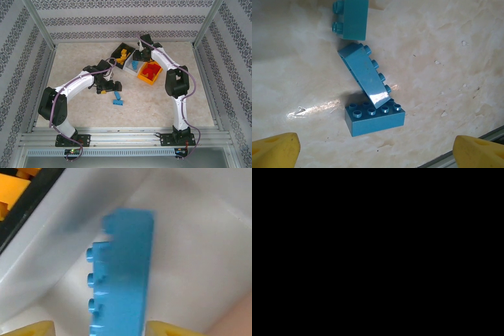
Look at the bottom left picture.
(1) How far away is the long blue studded brick located at column 121, row 273 from the hand's fingertips? Answer in meters. Just the number.
Solution: 0.06
